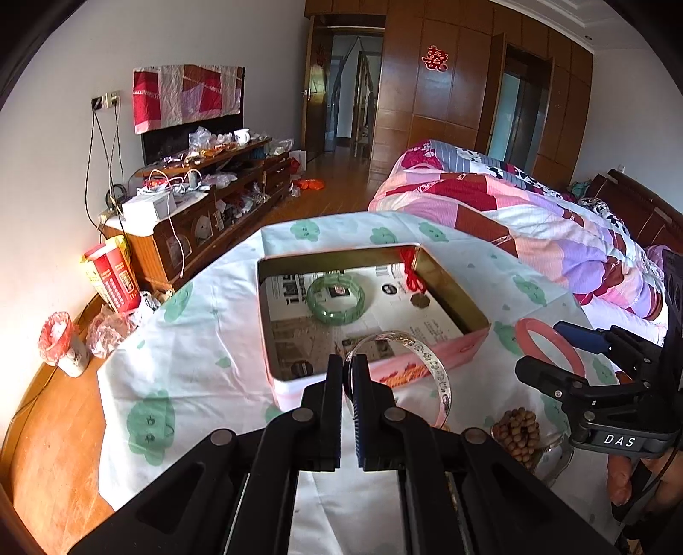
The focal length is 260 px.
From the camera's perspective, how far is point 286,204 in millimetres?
1928

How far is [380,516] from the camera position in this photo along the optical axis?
5.01 inches

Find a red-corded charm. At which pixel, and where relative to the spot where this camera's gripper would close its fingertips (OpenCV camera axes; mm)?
(412,273), offset (80, -59, 172)

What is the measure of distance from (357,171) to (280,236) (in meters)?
2.98

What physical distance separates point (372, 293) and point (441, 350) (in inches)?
4.82

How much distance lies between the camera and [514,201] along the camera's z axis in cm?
69.9

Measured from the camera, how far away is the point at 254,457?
2.37 inches

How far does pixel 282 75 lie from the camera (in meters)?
1.86

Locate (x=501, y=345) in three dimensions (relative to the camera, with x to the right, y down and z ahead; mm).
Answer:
(176, 57, 252)

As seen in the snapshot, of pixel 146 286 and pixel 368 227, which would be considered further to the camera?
pixel 146 286

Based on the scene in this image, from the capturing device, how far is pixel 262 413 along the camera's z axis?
18.1 cm

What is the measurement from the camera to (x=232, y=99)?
1.27 metres

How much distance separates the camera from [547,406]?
0.19 m

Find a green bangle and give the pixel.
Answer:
[337,299]

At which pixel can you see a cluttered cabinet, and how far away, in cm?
(205, 192), 102.1 cm

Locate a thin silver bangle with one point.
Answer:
[431, 363]

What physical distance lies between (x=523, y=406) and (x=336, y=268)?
25.3 centimetres

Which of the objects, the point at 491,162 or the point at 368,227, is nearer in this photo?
the point at 368,227

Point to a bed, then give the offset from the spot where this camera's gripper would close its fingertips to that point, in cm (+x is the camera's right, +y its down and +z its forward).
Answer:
(533,222), offset (58.5, -25.6, 50.5)

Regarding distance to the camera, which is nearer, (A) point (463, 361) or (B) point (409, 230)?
(A) point (463, 361)

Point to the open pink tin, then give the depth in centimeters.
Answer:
(469,342), 20.5 centimeters

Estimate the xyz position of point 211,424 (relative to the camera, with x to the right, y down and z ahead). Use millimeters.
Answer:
(-98, 97, 160)

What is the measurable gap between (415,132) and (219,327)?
308.3cm
